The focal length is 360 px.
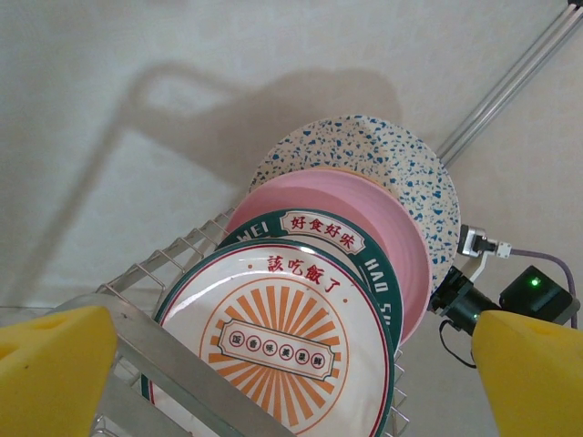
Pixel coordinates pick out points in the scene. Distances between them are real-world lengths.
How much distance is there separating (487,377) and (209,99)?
17.78 inches

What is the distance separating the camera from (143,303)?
68.9cm

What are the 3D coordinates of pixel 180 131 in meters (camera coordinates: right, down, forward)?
(-0.147, -0.115, 0.479)

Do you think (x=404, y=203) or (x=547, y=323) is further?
(x=404, y=203)

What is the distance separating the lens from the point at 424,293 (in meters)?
0.32

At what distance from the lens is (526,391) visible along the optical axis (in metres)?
0.07

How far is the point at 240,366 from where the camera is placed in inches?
10.02

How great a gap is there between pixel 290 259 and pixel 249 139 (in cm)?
30.2

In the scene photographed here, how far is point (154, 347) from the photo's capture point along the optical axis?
16.2 cm

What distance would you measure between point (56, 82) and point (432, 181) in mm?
425

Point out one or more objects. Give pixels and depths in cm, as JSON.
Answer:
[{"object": "rack bar", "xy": [173, 364], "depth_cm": 16.2}, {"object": "sunburst plate", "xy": [291, 346], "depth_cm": 26.8}]

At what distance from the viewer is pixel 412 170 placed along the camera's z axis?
408 millimetres

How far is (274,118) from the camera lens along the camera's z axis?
533 millimetres

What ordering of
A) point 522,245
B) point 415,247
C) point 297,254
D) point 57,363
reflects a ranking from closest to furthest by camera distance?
1. point 57,363
2. point 297,254
3. point 415,247
4. point 522,245

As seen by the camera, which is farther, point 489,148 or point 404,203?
point 489,148

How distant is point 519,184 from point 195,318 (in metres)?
0.70

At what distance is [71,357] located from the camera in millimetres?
78

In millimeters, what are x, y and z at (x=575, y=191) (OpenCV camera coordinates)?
(518, -46, 642)
